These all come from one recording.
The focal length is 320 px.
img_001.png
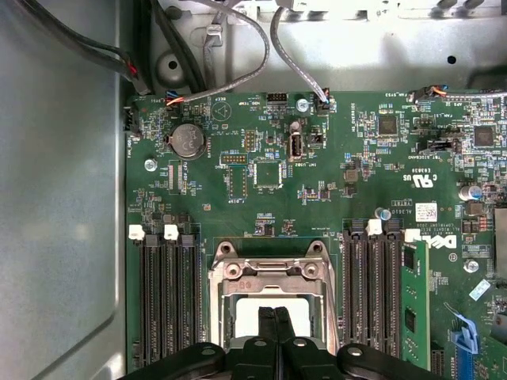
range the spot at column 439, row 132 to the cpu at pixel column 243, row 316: 16.3cm.
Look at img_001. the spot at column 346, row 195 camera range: 19.2cm.
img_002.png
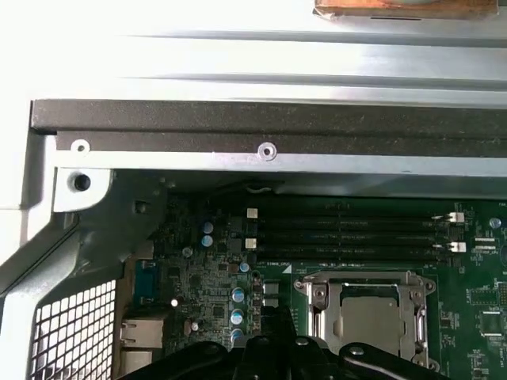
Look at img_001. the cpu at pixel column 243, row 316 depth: 18.3cm.
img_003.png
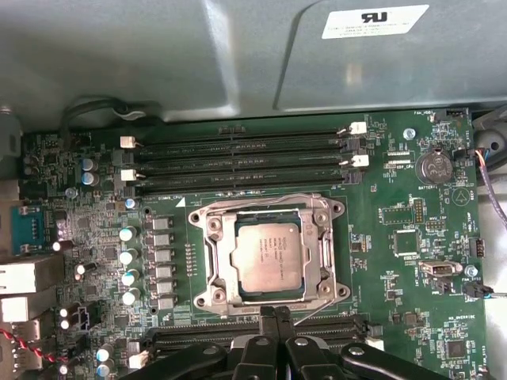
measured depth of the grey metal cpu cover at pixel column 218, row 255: 20.3cm.
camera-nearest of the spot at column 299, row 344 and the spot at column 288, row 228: The spot at column 299, row 344.
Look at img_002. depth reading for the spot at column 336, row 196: 23.3cm.
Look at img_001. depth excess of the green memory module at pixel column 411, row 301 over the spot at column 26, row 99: 5.6cm.
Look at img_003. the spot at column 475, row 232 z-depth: 21.0cm.
